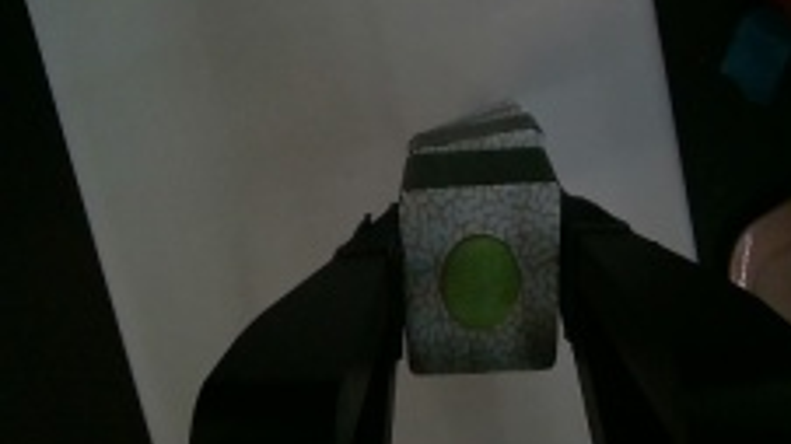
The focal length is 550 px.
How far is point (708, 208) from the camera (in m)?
0.253
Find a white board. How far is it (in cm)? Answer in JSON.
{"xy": [281, 26], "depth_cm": 25.8}
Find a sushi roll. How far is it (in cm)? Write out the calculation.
Location: (488, 291)
Endpoints: (404, 239), (558, 239)
Span in the image = 558 - 404 = 154 px
True span ≈ 3.3 cm
Depth = focal length · true span / span in the image = 550 · 3.3 / 154 = 11.8 cm
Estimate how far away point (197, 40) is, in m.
0.262
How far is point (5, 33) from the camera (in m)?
0.268
